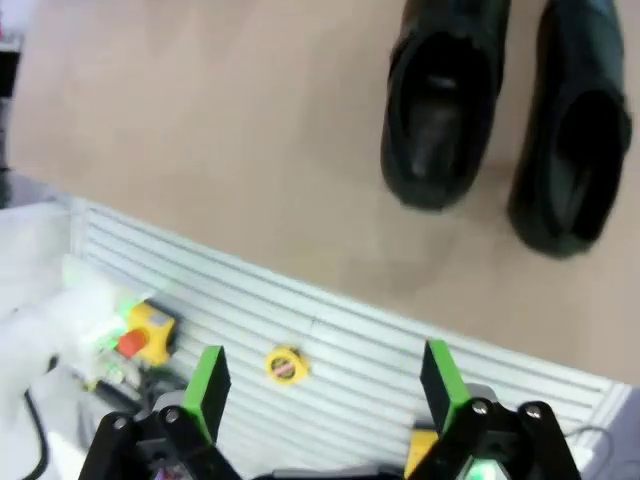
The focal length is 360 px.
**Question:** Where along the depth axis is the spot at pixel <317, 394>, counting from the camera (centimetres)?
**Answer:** 53.6 cm

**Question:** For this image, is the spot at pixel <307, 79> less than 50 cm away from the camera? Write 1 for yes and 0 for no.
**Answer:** 1

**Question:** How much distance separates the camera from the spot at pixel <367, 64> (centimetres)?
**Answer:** 29.5 cm

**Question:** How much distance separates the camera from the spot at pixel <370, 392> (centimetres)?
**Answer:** 51.1 cm

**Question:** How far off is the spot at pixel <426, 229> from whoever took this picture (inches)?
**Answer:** 12.3 in

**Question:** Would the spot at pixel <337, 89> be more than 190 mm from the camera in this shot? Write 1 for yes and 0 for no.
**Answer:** 1

